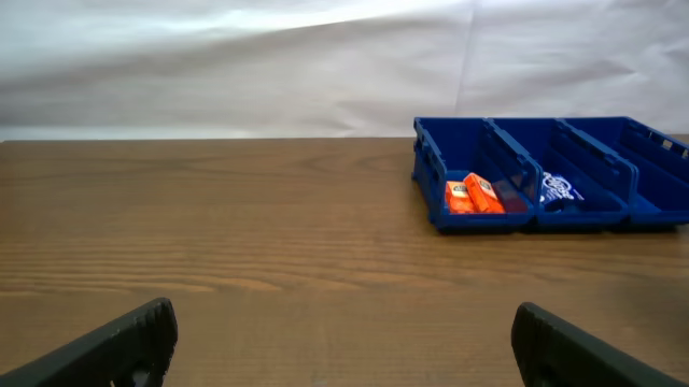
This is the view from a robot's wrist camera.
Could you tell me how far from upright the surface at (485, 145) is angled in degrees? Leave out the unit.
1
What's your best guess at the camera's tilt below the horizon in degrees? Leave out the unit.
32
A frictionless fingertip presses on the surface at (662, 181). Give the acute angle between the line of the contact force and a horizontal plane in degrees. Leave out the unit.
1
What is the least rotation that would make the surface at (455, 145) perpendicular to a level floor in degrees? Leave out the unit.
0
